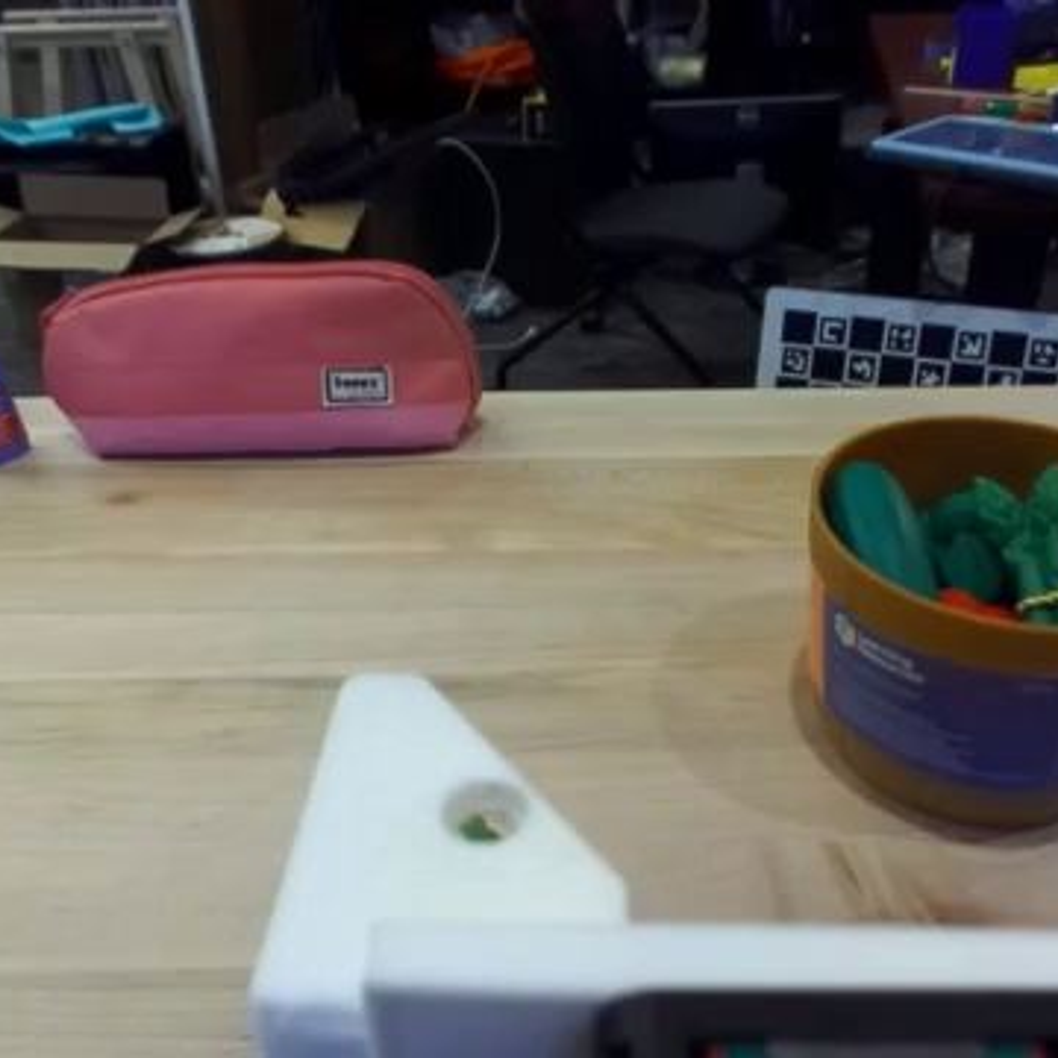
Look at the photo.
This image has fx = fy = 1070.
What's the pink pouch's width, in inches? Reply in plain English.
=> I'd put it at 4.1 inches.
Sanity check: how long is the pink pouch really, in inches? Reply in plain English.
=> Best guess, 9.2 inches.
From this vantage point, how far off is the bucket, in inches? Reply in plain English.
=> It's roughly 12.4 inches from the lens.
